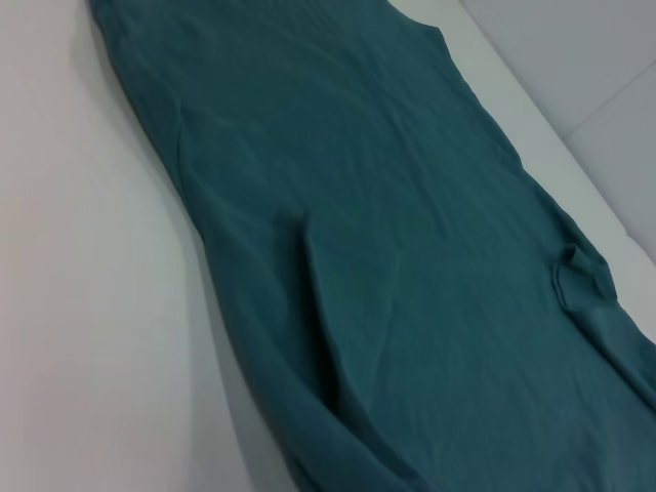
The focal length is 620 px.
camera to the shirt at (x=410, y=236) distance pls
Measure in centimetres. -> ~41.0 cm
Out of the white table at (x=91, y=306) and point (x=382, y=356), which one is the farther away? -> point (x=382, y=356)
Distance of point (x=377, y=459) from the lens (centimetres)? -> ~24.4 cm
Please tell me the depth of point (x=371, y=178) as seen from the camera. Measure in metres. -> ~0.428 m
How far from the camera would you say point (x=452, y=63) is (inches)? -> ~31.4 in
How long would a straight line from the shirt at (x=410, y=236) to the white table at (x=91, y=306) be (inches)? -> ~9.5 in
